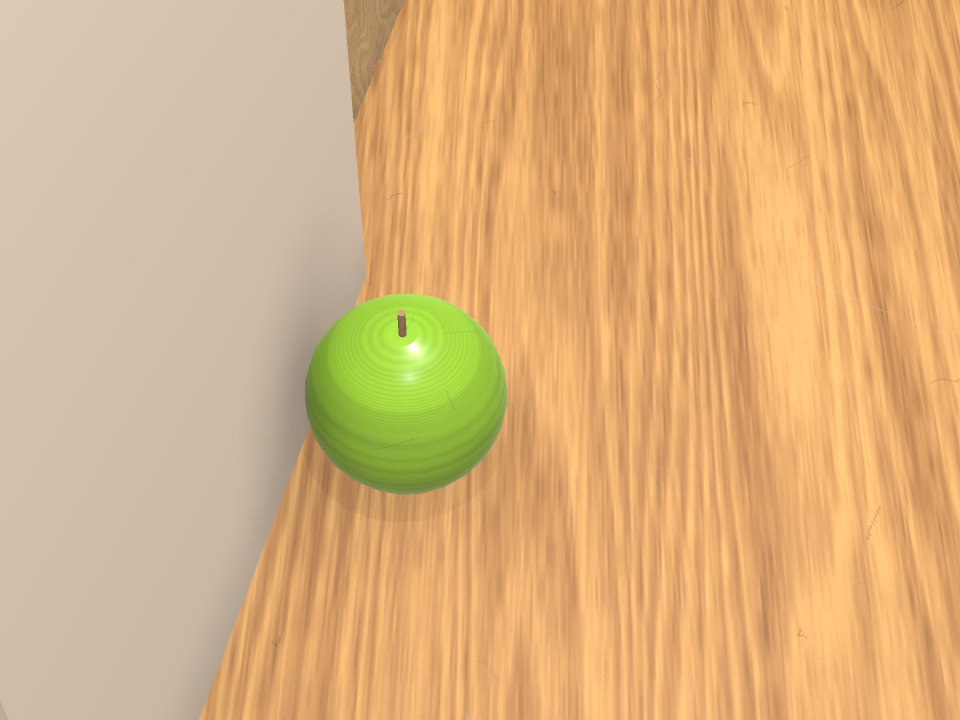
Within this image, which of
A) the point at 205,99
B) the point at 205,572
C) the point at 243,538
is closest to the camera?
the point at 205,99

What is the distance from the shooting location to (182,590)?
50.2 centimetres

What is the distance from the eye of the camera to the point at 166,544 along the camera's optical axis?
48.0cm

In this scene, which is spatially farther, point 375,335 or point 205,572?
point 375,335

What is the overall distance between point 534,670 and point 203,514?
11.7cm

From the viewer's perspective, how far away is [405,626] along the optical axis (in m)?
0.562

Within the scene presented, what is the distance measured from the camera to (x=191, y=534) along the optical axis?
1.641ft

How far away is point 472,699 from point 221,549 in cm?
8.9

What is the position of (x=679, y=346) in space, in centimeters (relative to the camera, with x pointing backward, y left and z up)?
(-63.3, -7.0, 0.5)

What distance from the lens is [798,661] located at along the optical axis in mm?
554

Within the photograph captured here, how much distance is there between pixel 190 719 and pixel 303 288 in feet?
0.453

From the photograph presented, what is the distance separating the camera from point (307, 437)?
609 mm

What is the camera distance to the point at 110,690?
45.6cm

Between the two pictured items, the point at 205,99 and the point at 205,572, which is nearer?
the point at 205,99

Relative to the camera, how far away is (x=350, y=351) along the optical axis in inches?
22.00

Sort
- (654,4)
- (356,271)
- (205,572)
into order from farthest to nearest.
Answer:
(654,4) → (356,271) → (205,572)

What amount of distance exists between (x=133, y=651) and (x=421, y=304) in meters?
0.156

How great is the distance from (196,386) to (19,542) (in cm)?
10.7

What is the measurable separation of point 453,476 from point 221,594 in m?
0.083

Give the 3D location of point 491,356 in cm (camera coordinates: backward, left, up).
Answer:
(-57.0, -0.4, 0.1)

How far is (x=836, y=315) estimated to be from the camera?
642mm

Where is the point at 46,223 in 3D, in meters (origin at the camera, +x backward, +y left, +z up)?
(-0.363, 0.088, 0.028)
